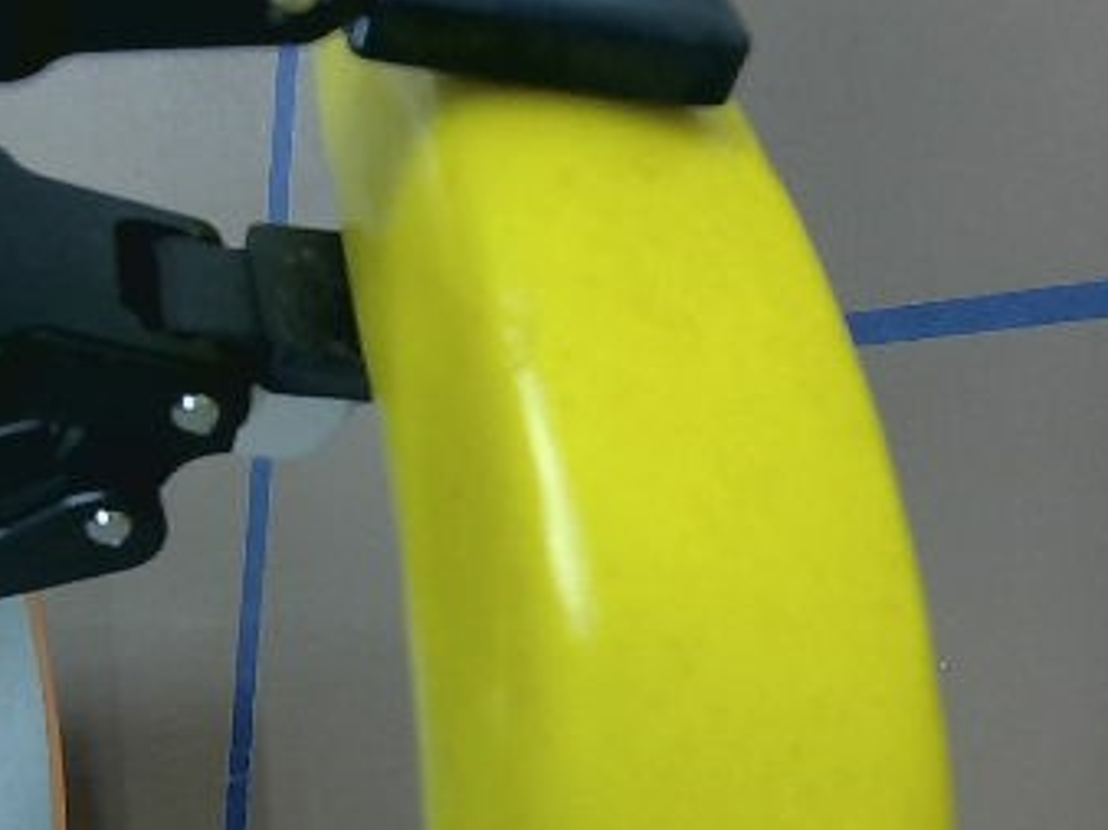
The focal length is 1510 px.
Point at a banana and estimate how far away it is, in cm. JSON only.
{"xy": [676, 693], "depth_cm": 13.0}
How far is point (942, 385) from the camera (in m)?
0.410
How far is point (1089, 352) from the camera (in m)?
0.388
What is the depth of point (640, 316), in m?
0.148
